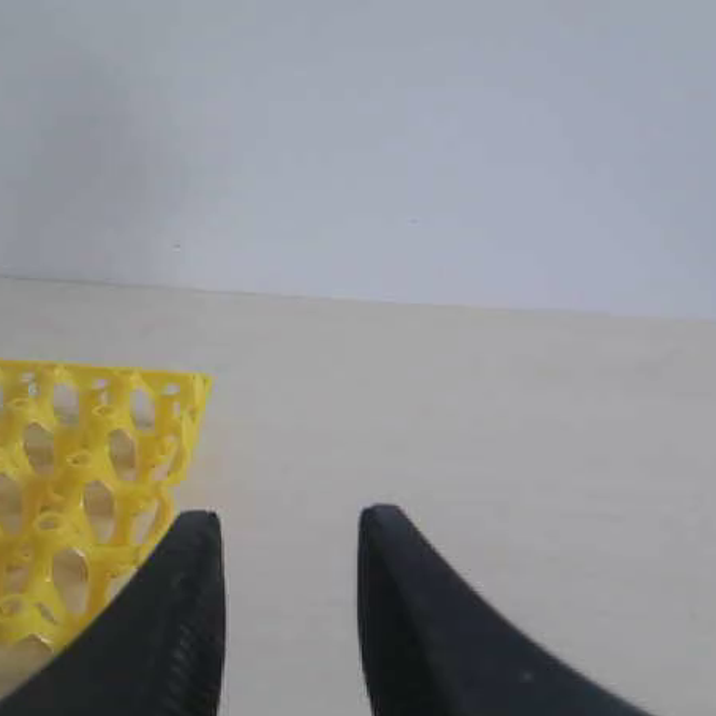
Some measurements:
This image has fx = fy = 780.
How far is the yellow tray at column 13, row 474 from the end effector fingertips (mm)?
309 millimetres.
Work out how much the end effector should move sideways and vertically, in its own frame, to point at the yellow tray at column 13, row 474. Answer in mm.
133 millimetres to the left, 124 millimetres down.
